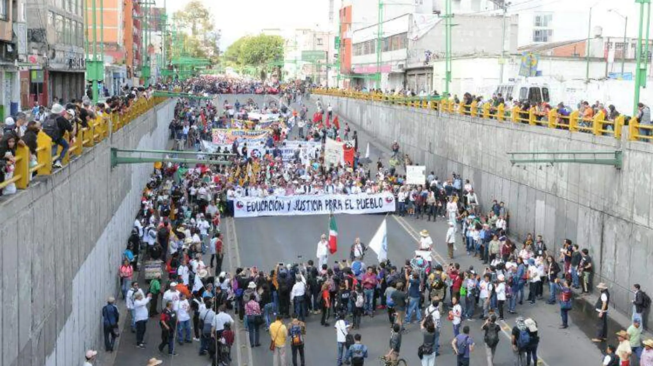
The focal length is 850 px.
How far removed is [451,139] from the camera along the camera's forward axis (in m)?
41.4

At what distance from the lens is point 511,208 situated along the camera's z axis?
32625mm

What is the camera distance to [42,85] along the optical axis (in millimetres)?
53594

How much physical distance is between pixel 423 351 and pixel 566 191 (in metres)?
12.4

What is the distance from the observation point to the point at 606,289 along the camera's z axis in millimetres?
20406

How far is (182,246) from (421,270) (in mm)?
7610

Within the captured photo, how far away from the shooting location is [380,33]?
7956 centimetres

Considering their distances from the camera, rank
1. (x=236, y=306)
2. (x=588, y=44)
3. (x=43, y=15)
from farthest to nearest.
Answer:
(x=588, y=44), (x=43, y=15), (x=236, y=306)

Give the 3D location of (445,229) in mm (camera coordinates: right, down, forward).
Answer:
(4708, 1827, 33656)

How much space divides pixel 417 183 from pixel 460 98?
2832cm

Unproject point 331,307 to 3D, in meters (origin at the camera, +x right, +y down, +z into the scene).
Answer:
(0.14, 3.27, 22.42)

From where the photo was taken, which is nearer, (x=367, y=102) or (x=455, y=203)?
(x=455, y=203)

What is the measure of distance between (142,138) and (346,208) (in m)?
9.14

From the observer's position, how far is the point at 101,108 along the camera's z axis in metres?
23.7

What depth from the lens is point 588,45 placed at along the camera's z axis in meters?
59.8

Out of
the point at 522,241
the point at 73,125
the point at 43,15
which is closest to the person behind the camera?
the point at 73,125

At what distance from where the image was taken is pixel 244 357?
63.9 ft

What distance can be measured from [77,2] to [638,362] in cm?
5243

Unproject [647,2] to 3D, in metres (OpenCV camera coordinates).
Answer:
(10.05, -5.66, 26.64)

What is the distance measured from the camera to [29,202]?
1227 cm

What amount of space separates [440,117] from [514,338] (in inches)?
1030

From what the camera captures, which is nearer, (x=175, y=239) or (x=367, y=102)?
(x=175, y=239)

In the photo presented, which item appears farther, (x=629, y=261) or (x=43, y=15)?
(x=43, y=15)
